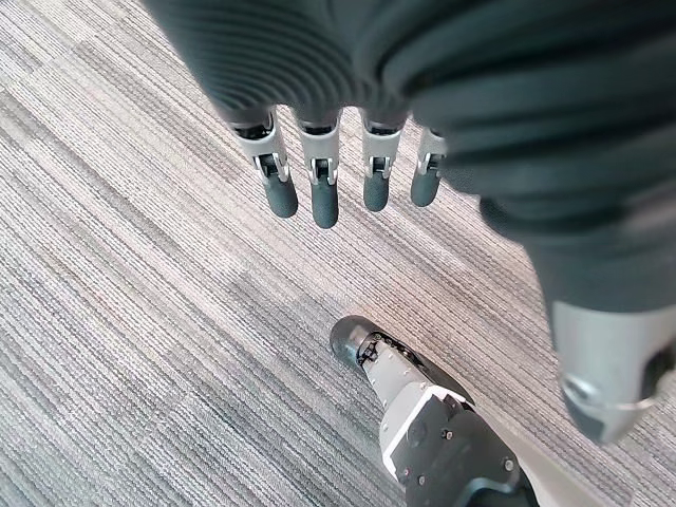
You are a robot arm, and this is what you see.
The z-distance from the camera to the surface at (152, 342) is 42.5 centimetres.
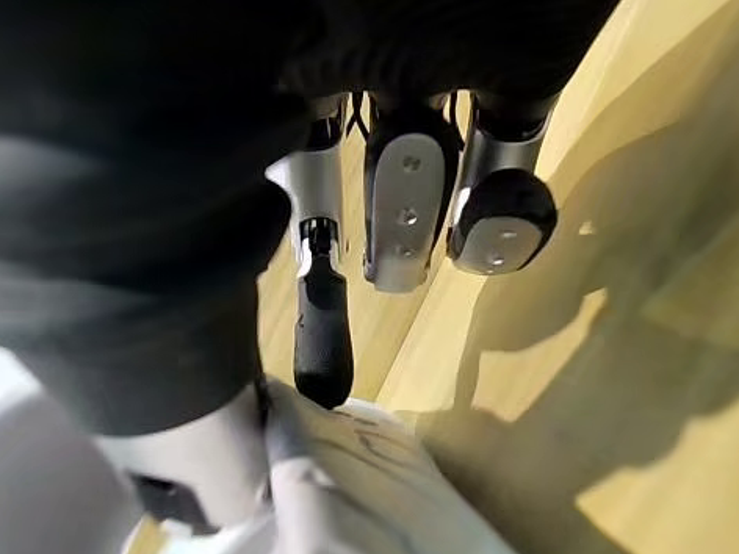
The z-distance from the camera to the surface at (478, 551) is 8.6 centimetres.
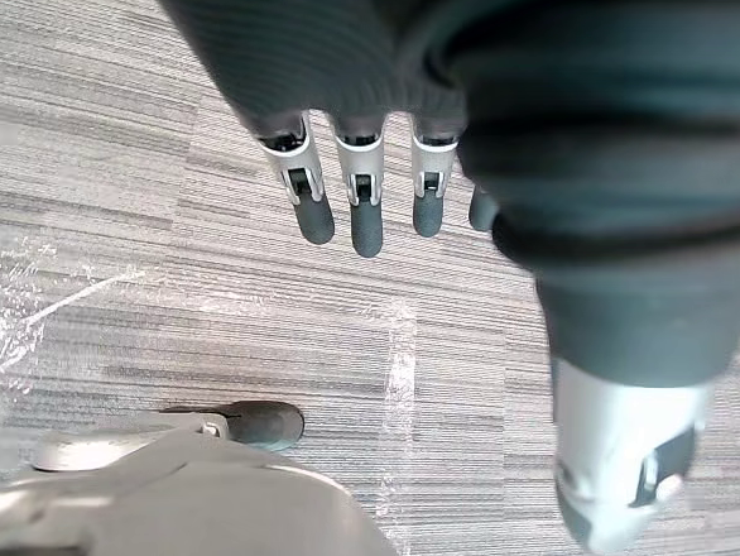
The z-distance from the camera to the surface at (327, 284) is 57.1 centimetres.
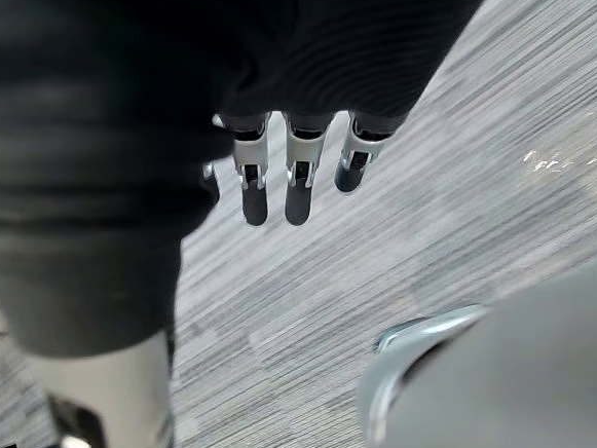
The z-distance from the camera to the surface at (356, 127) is 10.5 centimetres.
